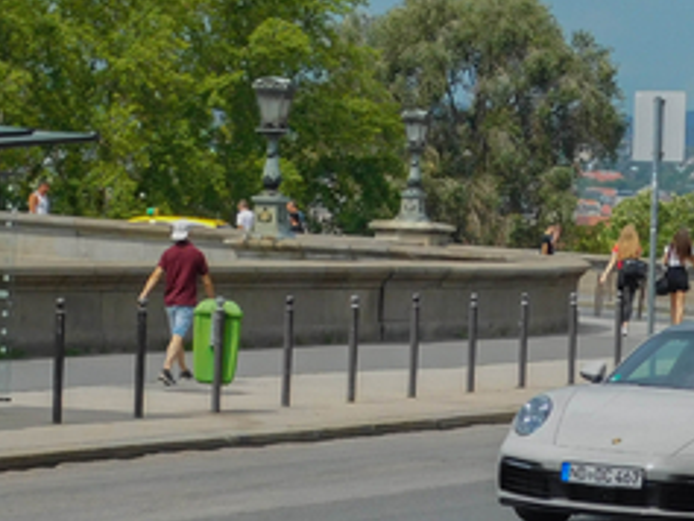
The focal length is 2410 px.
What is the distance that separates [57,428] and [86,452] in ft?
4.85

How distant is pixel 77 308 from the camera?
28726 mm

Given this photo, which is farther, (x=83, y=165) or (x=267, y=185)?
(x=83, y=165)

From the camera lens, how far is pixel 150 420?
67.8 ft

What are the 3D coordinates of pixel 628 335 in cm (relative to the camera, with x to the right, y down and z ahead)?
(452, 120, 3866)

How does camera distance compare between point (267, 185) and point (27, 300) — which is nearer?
point (27, 300)

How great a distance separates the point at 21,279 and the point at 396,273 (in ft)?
27.3

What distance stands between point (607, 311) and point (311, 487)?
3627cm

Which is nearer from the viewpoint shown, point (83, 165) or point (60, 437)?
point (60, 437)

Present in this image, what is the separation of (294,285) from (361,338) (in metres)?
2.63

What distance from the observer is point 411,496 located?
53.4ft

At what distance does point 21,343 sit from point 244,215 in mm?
21871

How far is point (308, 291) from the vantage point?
108 ft

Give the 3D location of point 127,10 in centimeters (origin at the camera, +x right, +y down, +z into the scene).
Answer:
(-725, -829, 8009)

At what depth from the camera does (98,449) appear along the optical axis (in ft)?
59.7

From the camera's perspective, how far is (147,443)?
18.8 metres

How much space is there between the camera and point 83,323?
28852mm

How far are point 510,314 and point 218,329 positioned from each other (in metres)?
15.6

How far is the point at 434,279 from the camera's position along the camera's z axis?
35.7m

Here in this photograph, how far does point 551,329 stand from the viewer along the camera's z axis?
40247mm

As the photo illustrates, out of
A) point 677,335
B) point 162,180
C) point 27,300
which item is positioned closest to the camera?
point 677,335

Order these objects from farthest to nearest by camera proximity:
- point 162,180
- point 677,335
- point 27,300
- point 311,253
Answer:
point 162,180 > point 311,253 > point 27,300 > point 677,335

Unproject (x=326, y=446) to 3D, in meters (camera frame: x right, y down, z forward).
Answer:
(-0.17, 1.56, 20.24)
